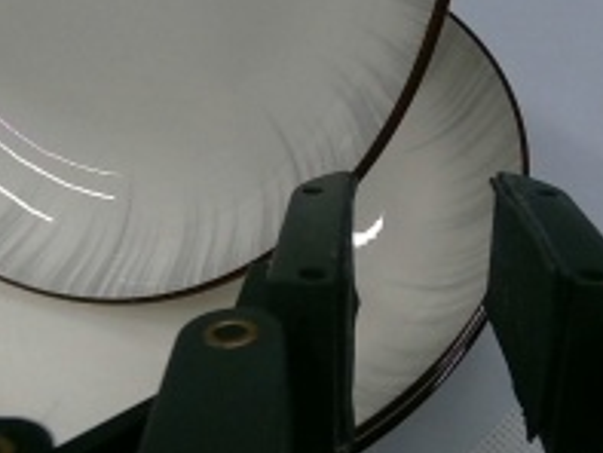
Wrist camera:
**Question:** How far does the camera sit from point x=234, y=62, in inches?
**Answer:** 6.3 in

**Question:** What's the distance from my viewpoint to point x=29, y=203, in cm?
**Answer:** 18.7 cm

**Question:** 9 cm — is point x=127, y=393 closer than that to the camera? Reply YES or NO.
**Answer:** NO

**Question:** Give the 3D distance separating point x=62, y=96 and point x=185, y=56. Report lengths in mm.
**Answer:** 38 mm

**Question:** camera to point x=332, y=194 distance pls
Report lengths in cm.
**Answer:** 9.7 cm

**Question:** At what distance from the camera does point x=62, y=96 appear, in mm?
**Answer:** 181 mm

